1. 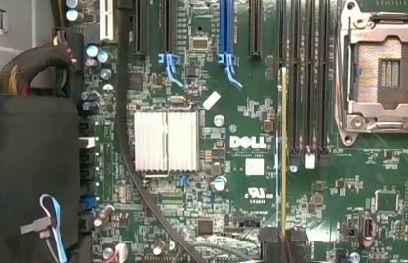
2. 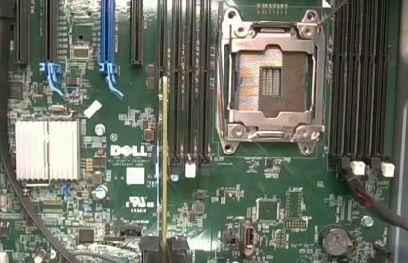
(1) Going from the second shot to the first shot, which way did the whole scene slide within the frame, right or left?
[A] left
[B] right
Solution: B
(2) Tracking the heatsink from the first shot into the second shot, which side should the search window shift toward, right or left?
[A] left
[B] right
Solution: A
